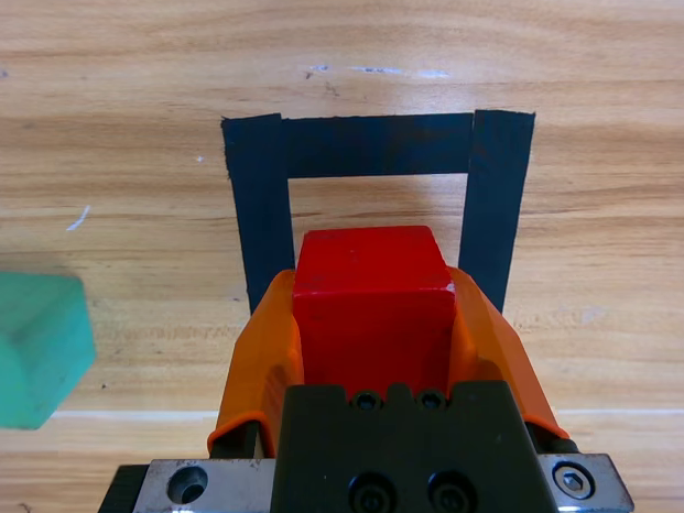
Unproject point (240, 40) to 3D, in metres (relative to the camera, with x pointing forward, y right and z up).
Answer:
(0.132, -0.031, 0.066)

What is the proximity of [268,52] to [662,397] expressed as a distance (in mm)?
216

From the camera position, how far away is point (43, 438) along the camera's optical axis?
210 millimetres

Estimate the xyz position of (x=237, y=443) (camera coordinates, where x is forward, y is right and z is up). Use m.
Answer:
(0.082, -0.020, -0.036)

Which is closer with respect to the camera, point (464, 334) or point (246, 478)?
point (246, 478)

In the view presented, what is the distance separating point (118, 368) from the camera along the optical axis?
190mm

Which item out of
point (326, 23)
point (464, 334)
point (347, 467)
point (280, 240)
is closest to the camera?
point (347, 467)

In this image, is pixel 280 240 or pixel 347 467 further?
pixel 280 240

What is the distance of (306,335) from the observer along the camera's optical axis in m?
0.11

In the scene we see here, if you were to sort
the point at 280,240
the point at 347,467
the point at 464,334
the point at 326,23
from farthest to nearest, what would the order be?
the point at 280,240 → the point at 326,23 → the point at 464,334 → the point at 347,467

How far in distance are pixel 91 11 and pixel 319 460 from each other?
143 millimetres

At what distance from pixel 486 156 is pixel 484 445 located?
10.5 centimetres

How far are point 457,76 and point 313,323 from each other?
0.292 feet

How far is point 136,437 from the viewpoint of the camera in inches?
8.19

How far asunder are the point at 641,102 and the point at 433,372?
0.11m

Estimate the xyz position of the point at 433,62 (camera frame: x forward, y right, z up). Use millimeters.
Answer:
(134, 28, 60)

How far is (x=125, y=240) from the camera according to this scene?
0.533 ft

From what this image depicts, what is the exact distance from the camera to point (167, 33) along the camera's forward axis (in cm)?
13.2

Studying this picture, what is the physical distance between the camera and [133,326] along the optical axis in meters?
0.18

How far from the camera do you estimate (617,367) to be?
0.603ft

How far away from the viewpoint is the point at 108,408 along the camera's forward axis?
20.0 centimetres
